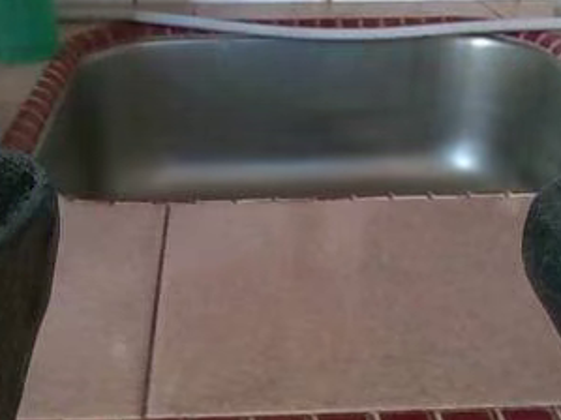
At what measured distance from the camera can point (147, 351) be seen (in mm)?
273

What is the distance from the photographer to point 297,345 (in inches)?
10.95

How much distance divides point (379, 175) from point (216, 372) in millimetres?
479

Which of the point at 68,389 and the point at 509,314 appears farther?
the point at 509,314

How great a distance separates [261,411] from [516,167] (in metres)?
0.482

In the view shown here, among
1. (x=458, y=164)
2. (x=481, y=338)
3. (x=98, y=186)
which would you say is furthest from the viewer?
(x=458, y=164)

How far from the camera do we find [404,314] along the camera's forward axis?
0.971 feet

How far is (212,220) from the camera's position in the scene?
0.356 metres

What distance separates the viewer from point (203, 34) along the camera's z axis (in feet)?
2.161

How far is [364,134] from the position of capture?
0.712 meters

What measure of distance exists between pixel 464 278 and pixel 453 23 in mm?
406

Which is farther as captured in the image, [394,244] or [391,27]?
[391,27]

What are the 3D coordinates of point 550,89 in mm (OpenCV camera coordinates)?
(221, -100, 617)

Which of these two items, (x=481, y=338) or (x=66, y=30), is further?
(x=66, y=30)

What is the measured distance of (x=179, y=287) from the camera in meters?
0.307

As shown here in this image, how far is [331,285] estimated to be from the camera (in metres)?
0.311

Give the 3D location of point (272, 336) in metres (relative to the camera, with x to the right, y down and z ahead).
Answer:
(-0.003, 0.047, 0.282)

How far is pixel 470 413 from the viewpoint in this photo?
0.251m

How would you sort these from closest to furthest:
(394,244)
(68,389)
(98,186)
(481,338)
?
(68,389), (481,338), (394,244), (98,186)

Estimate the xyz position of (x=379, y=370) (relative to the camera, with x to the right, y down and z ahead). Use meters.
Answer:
(0.034, 0.056, 0.268)

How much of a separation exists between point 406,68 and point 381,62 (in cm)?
2.4

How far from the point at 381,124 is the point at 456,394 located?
473 millimetres
